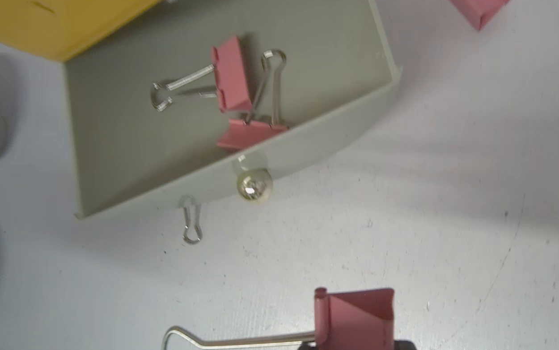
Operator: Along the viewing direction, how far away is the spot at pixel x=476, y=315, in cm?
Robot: Around 17.9 centimetres.
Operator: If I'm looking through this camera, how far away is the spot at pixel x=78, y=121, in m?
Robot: Depth: 0.226 metres.
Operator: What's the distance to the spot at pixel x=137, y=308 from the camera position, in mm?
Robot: I'd estimate 309 millimetres.
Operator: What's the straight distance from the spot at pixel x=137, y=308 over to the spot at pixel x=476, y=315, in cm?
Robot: The distance is about 29.4 centimetres.
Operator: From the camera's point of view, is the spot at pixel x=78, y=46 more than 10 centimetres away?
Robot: Yes.
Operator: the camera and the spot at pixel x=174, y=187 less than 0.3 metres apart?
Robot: Yes.
